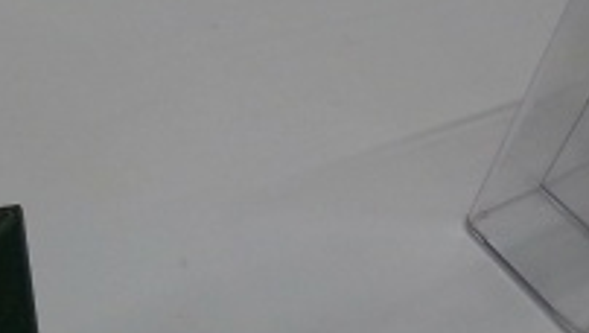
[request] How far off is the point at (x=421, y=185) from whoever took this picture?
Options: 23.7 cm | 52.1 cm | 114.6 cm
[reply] 23.7 cm
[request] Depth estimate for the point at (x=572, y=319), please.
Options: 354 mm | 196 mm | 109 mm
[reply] 196 mm
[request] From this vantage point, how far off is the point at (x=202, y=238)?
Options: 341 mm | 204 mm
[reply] 204 mm
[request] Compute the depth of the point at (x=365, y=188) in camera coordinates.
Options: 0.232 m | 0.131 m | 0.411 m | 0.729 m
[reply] 0.232 m
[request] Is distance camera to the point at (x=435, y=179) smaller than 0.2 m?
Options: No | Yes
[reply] No
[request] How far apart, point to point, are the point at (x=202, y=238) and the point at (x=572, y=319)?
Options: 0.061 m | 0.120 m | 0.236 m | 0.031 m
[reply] 0.120 m
